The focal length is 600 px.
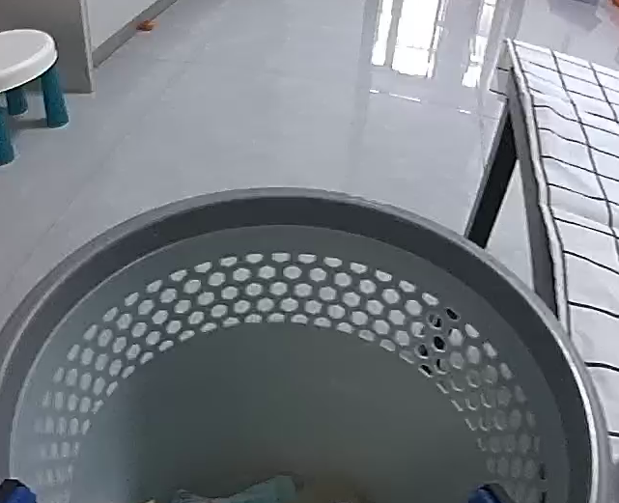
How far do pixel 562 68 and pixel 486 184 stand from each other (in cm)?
15.4

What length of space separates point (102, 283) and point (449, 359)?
7.48 inches

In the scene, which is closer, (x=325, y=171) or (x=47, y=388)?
(x=47, y=388)

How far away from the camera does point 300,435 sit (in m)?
0.410

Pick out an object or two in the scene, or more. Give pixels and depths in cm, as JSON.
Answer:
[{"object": "grey basket", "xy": [79, 318], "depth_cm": 26.6}]

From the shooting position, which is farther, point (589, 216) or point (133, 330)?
point (589, 216)

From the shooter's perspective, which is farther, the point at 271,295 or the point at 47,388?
the point at 271,295

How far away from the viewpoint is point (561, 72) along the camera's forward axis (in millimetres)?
553

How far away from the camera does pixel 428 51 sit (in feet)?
5.569

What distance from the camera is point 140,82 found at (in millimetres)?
1368

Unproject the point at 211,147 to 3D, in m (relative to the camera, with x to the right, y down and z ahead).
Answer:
(-0.195, -0.215, 1.186)

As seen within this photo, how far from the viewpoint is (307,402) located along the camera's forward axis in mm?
389

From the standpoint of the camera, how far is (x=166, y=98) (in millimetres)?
1318

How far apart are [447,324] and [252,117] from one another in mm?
1049

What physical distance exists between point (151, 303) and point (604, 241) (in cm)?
28.1

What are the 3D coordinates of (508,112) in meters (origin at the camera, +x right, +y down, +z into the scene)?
(0.195, -0.139, 0.550)

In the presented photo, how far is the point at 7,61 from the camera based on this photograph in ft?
3.330

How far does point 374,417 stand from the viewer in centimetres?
37.8
